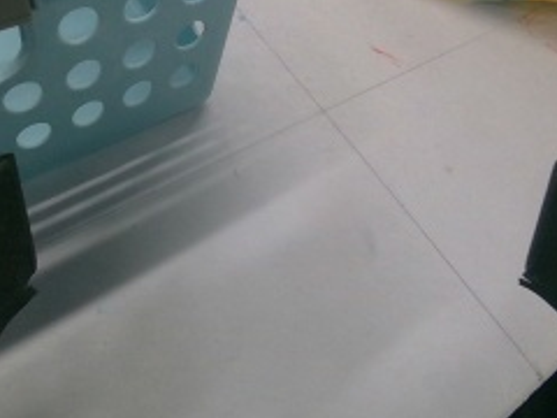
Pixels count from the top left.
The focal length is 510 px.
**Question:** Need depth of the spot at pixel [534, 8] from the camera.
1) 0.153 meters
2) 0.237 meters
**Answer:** 2) 0.237 meters

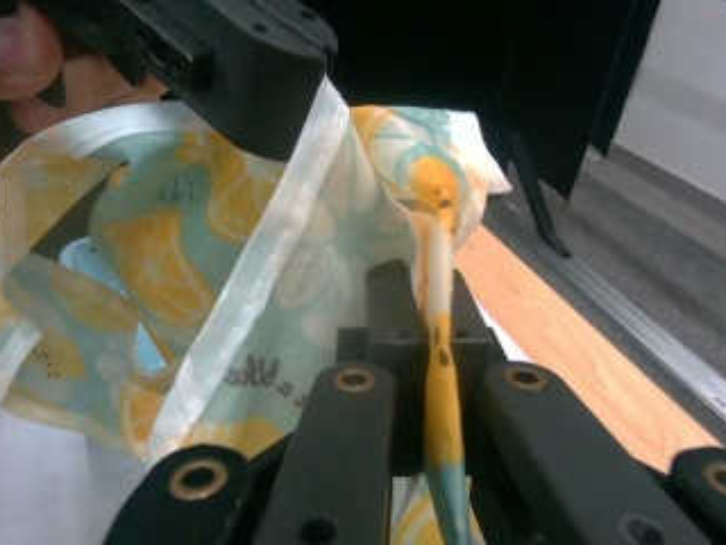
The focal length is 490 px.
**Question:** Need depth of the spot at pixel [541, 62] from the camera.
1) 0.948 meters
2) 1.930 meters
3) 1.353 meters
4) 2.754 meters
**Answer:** 3) 1.353 meters

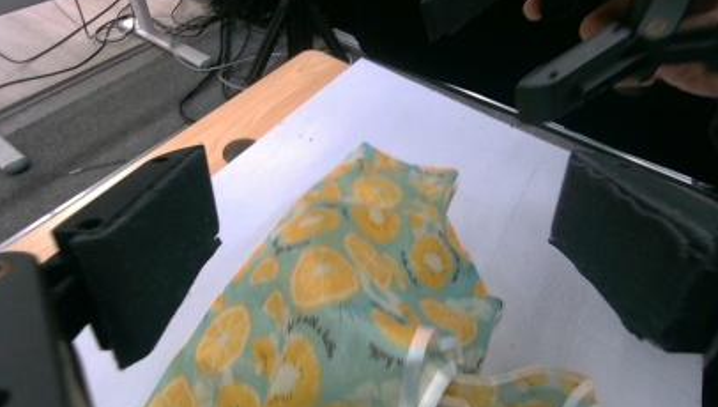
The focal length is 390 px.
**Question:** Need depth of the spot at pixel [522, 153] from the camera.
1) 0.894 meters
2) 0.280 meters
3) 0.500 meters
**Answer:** 3) 0.500 meters

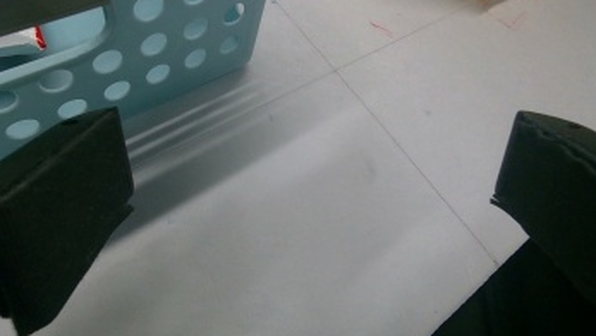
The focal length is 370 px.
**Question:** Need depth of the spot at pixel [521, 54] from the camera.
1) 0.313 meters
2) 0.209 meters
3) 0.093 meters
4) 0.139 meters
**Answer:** 2) 0.209 meters

